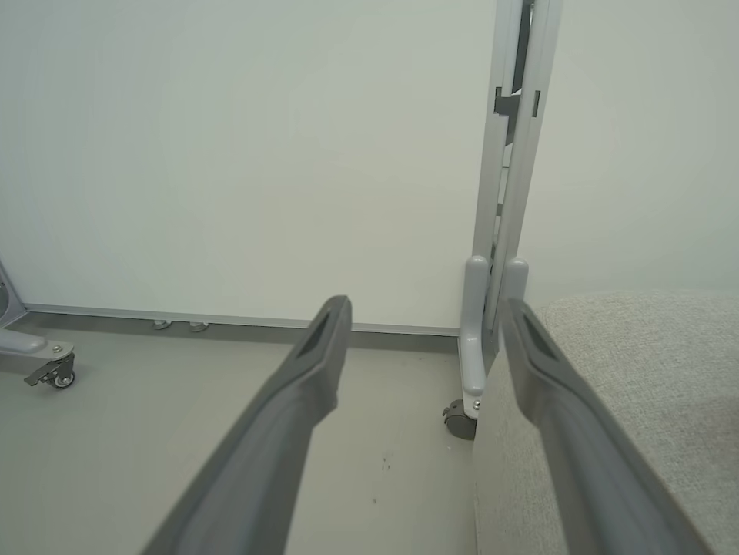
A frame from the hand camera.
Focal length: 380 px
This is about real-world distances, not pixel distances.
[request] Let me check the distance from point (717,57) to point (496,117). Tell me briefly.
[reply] Estimated: 298 mm.
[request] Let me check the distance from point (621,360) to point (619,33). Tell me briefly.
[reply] Estimated: 454 mm.
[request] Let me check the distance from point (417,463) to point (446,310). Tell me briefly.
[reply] Estimated: 267 mm.
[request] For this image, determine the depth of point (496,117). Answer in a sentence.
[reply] Its depth is about 531 mm.
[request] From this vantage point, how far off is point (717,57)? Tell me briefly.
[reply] Approximately 438 mm.
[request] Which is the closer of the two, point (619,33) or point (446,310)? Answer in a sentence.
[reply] Point (619,33) is nearer.
